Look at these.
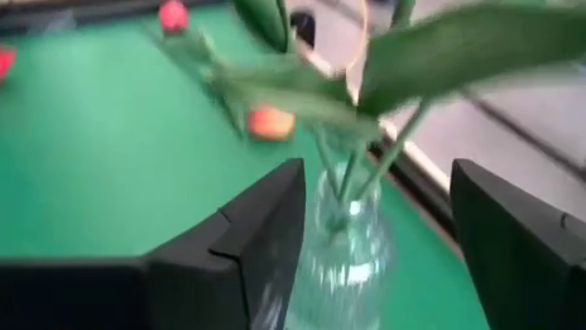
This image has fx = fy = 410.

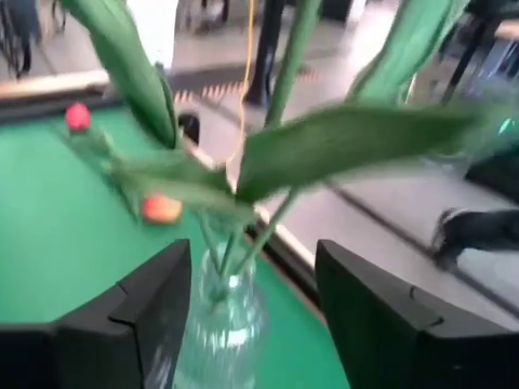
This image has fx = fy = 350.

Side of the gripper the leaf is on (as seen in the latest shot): right
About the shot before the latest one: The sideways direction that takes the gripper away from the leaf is left.
